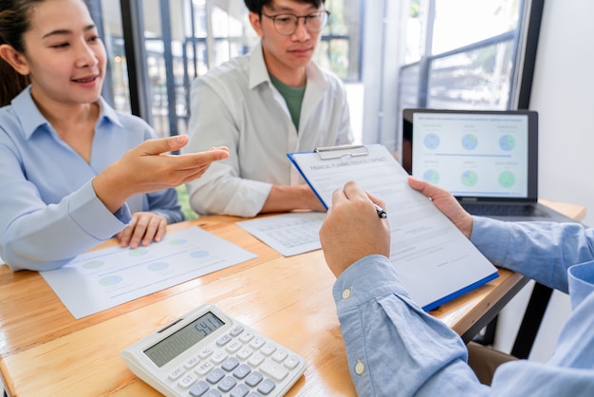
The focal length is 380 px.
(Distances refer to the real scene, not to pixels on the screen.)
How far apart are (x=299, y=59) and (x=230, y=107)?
280mm

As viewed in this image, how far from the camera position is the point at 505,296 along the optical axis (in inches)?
28.2

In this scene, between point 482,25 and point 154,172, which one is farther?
point 482,25

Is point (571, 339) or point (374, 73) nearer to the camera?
point (571, 339)

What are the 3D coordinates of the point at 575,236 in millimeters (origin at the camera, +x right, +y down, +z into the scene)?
(534, 74, 728)

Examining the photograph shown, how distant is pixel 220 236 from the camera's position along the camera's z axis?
921mm

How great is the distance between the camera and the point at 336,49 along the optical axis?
2.29 m

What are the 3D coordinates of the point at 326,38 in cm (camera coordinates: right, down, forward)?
(17, -93, 221)

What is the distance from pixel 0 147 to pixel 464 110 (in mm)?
1202

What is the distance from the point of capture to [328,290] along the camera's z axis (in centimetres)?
68

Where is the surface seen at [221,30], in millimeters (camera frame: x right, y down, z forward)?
(-357, -793, 1798)

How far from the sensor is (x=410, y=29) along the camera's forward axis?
7.79 feet

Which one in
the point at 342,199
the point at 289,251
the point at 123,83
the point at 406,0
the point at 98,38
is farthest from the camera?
the point at 406,0

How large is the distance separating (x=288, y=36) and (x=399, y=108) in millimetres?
1539

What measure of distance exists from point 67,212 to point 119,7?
111cm

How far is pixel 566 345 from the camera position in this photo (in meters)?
0.34

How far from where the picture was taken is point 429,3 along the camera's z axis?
6.84ft

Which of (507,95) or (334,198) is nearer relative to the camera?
(334,198)

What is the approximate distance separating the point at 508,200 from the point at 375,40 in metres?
1.75

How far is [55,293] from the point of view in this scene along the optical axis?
648mm

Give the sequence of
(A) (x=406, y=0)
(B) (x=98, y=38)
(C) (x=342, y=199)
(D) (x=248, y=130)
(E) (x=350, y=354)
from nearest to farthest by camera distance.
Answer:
1. (E) (x=350, y=354)
2. (C) (x=342, y=199)
3. (B) (x=98, y=38)
4. (D) (x=248, y=130)
5. (A) (x=406, y=0)

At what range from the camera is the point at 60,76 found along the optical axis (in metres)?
0.95

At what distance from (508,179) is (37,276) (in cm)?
118
